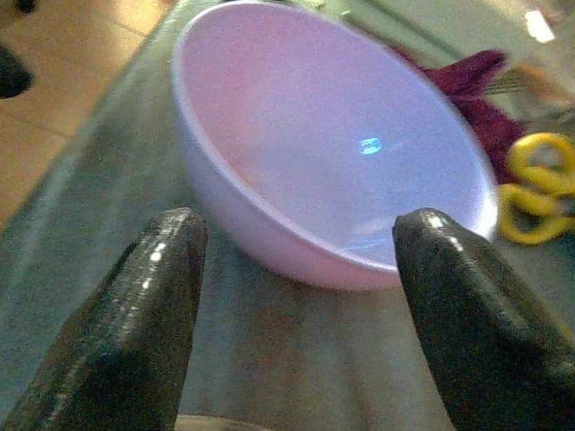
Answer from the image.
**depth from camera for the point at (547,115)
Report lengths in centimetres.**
roughly 33.3 centimetres

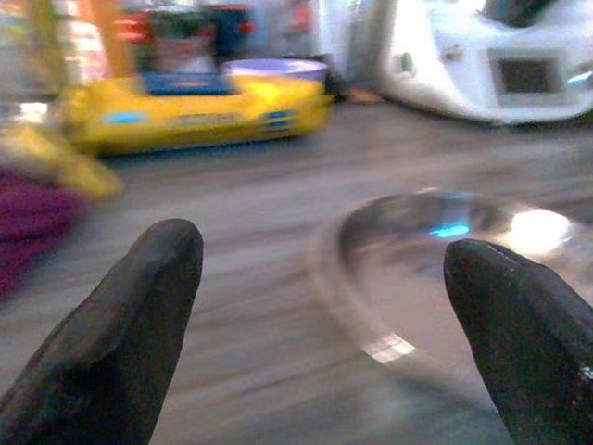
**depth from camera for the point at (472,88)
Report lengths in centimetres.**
roughly 47.2 centimetres

